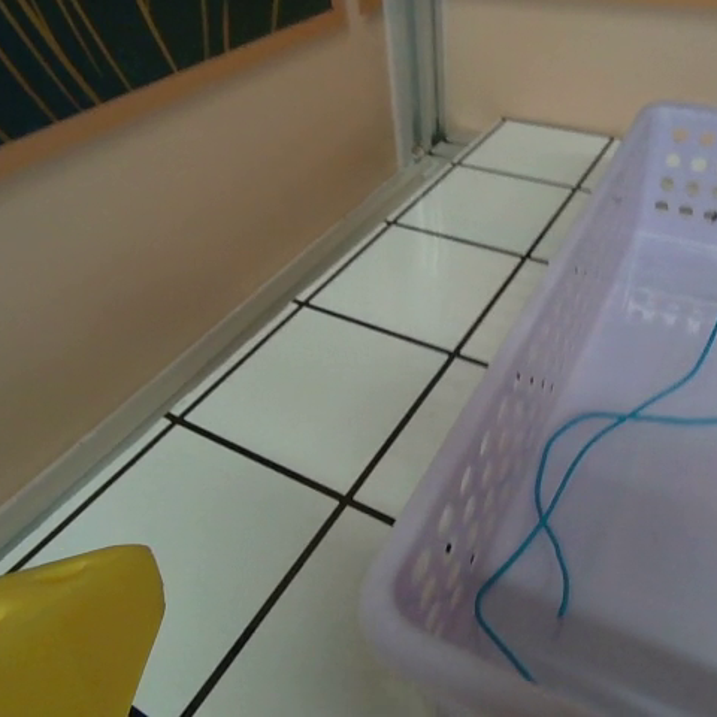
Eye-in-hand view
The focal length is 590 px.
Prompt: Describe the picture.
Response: A light purple plastic basket with blue-green string in it sits on a white tiled floor beside a beige wall, with a yellow object at the lower left.

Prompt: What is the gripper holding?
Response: The gripper doesn't appear to be holding anything.

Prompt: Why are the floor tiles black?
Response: They're white; only the lines between them are dark.

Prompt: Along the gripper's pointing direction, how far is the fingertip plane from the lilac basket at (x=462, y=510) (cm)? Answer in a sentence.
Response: Only counting the approach direction, the lilac basket at (x=462, y=510) is forward of the fingertip plane by 6.9 cm.

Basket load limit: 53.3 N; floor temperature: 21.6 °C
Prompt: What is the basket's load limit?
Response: 53.3 N

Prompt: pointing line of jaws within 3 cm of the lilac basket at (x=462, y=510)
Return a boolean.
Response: False

